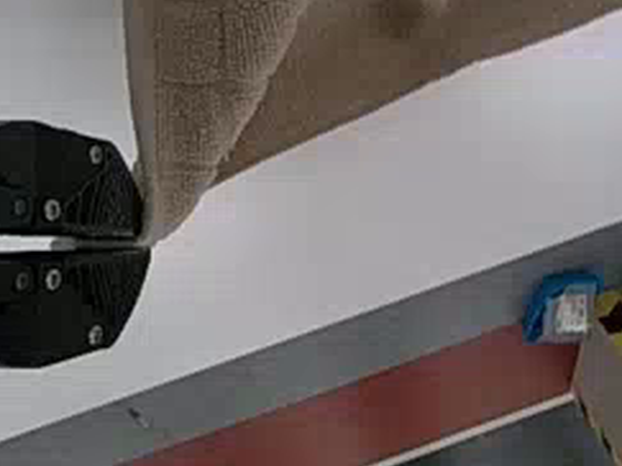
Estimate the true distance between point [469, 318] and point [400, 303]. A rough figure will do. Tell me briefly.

Best guess: 0.3 meters.

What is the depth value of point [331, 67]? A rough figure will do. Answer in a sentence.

The depth is 0.3 meters.

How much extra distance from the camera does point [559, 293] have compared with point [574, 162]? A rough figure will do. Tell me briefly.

by 1.5 meters

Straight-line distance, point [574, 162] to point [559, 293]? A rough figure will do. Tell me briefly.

Straight line: 1.7 meters.

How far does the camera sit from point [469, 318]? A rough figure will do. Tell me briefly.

Estimated at 2.0 meters.

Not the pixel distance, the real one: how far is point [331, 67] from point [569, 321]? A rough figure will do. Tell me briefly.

Straight line: 2.0 meters.

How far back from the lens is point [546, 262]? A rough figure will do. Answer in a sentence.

The camera is 1.9 meters from point [546, 262].

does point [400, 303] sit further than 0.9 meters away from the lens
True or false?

true

